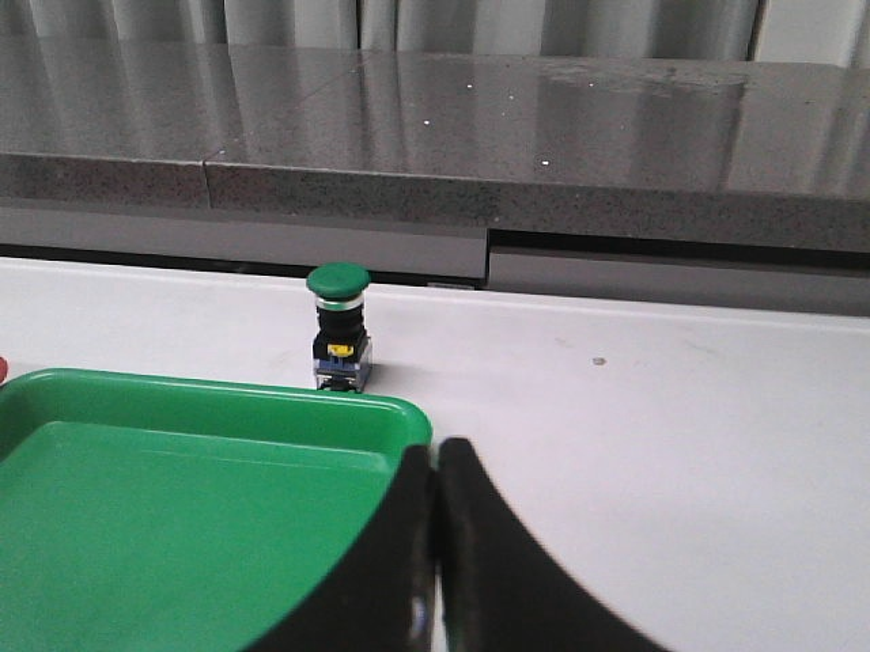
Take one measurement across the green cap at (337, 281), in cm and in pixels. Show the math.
Real size: about 3.6 cm
Endpoints: (307, 281), (369, 281)
Size in the image = 369 - 307 = 62 px
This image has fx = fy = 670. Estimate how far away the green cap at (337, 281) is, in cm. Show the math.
Depth = focal length * real size / size in the image = 670 * 3.6 / 62 = 38.9 cm
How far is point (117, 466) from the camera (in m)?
0.366
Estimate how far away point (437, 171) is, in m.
0.517
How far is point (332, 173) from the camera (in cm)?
51.3
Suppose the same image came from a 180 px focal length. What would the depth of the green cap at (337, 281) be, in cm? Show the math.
Depth = focal length * real size / size in the image = 180 * 3.6 / 62 = 10.5 cm
